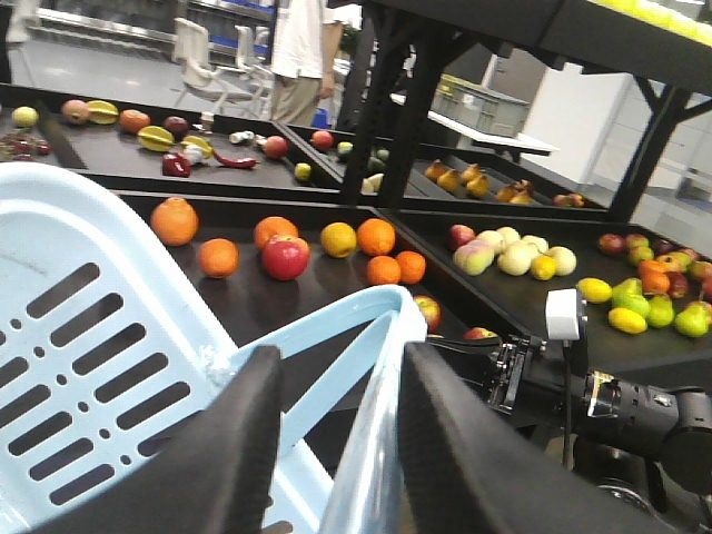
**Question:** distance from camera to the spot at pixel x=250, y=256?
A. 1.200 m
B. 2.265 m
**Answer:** A.

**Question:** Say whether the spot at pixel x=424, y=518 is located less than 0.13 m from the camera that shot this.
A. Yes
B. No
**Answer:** A.

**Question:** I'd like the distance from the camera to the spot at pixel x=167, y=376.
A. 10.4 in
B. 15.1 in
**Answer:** A.

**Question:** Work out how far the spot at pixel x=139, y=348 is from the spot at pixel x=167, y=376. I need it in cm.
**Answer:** 1.9 cm

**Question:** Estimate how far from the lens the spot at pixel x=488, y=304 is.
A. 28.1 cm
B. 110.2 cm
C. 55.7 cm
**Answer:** B.

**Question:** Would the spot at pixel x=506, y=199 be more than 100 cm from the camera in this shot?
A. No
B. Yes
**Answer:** B.

